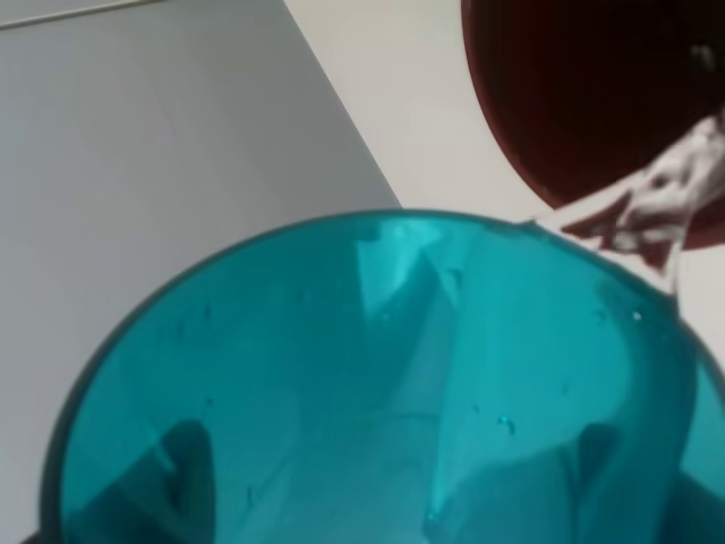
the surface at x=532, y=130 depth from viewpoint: 16 centimeters
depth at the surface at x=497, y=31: 14 centimeters
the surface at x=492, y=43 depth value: 15 centimeters
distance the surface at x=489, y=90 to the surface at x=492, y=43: 1 centimeter
